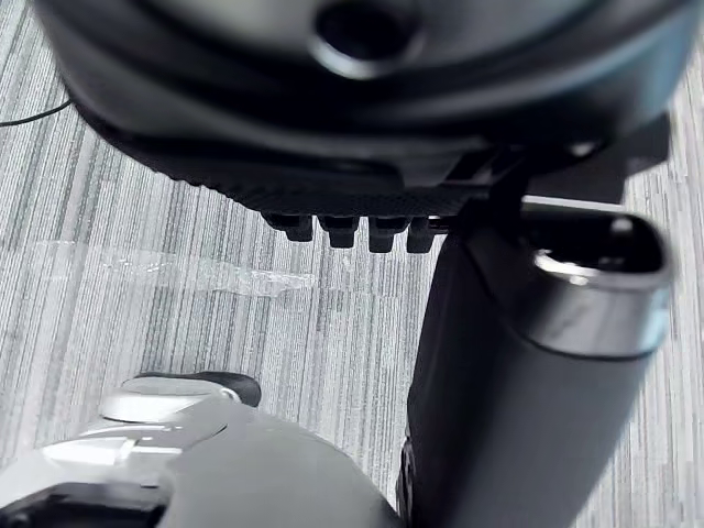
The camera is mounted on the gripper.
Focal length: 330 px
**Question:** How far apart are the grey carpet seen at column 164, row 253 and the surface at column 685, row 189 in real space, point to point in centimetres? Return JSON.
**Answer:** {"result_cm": 138.2}

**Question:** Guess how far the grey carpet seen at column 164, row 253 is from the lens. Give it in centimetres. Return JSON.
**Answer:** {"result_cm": 52.4}

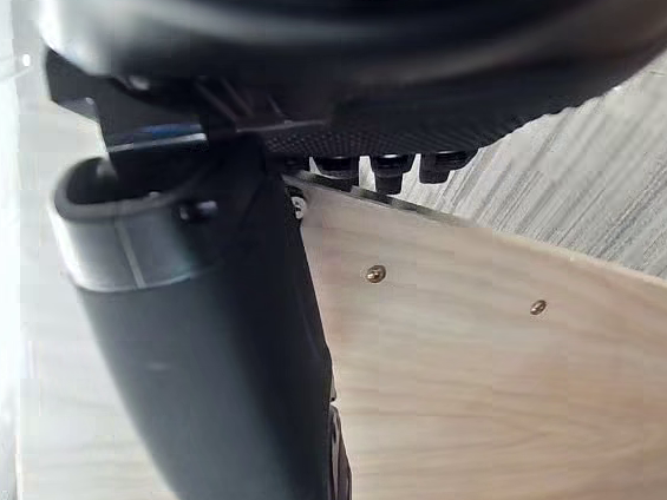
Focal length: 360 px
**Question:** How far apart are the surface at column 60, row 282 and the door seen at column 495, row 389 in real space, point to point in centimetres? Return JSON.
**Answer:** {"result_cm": 18.8}

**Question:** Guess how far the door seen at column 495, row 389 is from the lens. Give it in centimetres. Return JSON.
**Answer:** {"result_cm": 18.2}

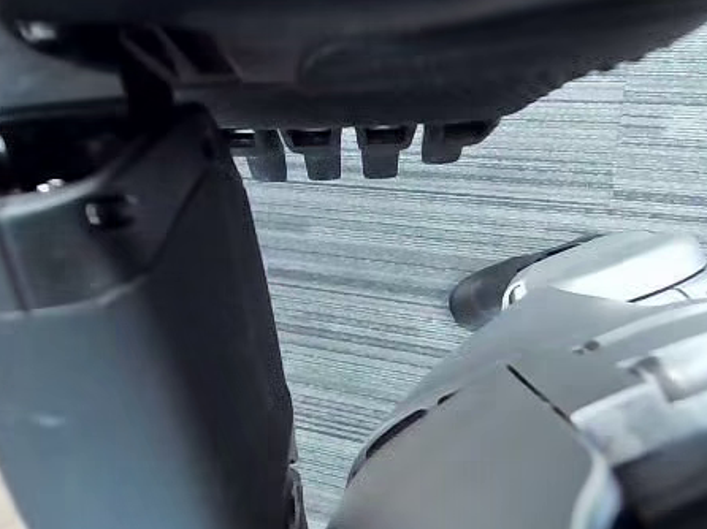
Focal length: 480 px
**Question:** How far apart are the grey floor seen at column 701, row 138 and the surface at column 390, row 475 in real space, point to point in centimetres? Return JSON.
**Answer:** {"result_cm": 60.1}

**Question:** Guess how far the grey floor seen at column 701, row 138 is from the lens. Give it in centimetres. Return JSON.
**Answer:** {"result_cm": 52.8}

